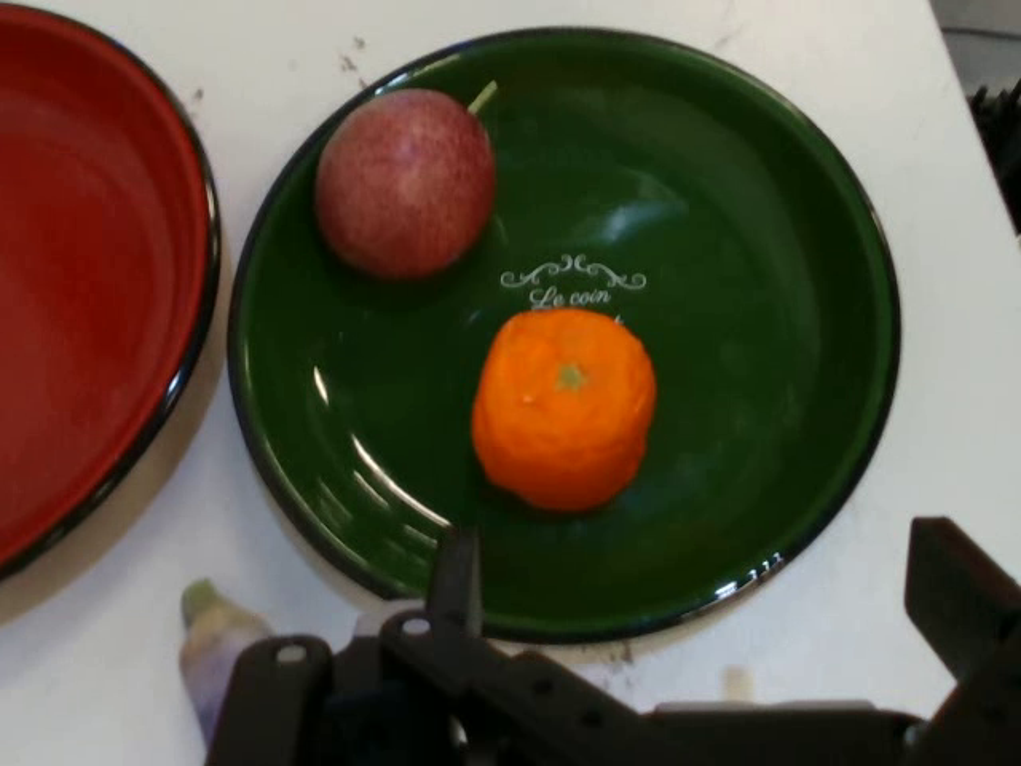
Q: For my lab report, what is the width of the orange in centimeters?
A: Approximately 5.4 cm
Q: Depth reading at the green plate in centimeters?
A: Approximately 36.4 cm
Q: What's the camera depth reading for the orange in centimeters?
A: Approximately 29.2 cm
